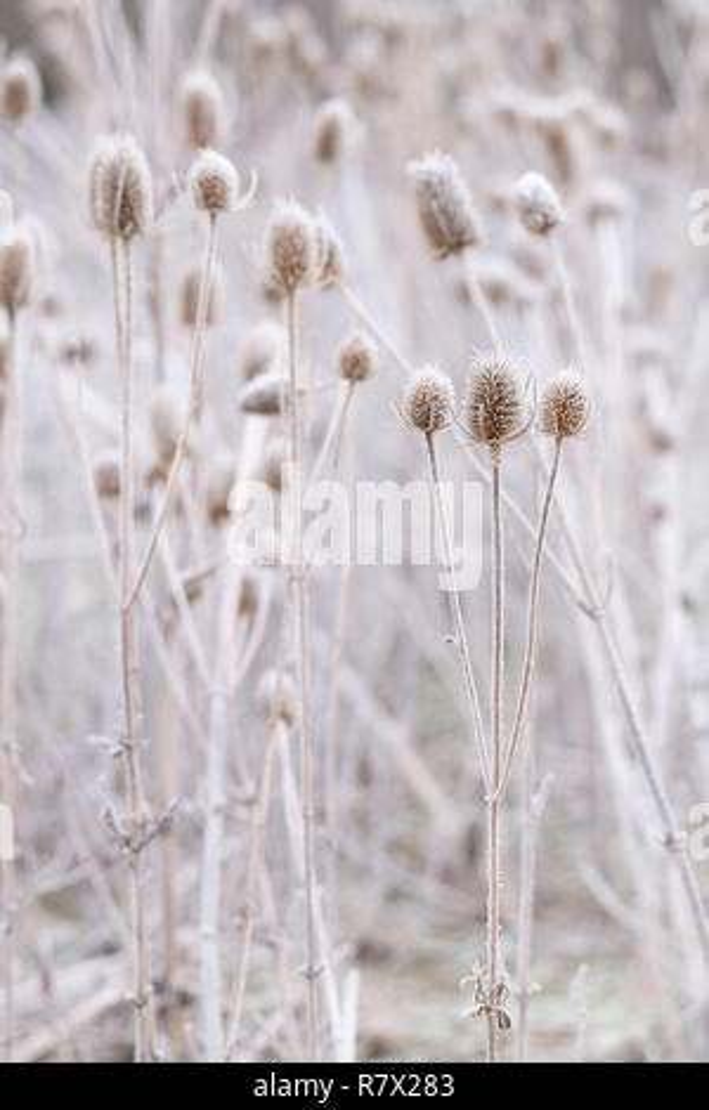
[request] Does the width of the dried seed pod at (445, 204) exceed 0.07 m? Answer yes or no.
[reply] no
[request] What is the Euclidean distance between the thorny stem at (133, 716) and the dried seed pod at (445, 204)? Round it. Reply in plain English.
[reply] About 0.4 m, straight-line.
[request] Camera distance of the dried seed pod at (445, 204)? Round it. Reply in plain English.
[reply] Depth: 1.3 m.
